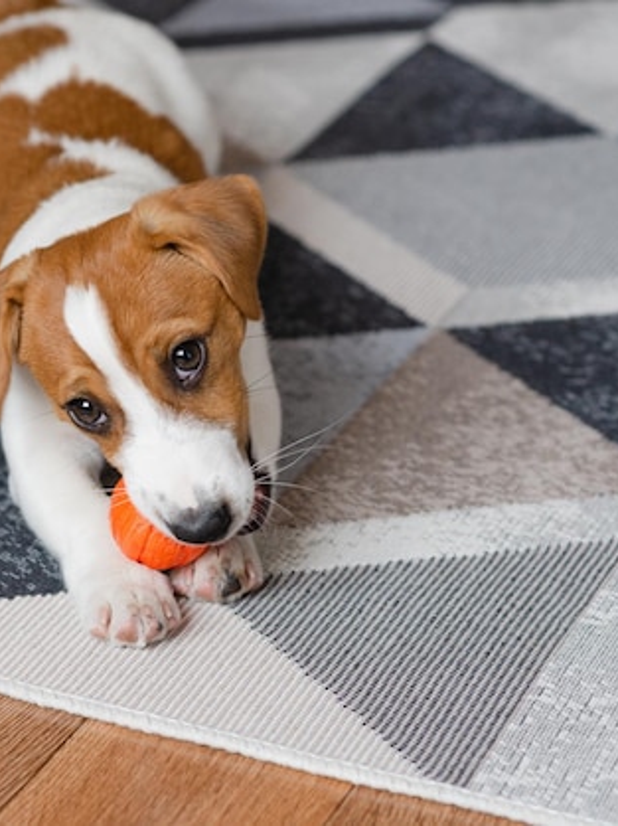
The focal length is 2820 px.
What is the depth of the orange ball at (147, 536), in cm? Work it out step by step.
Edge pixels: (111, 492), (197, 560)
True size ≈ 4.6 cm
Size in pixels = √((197 − 111)² + (560 − 492)²) = 110 px
Depth = focal length × true size ÷ size in pixels = 2820 × 4.6 ÷ 110 = 117.9 cm
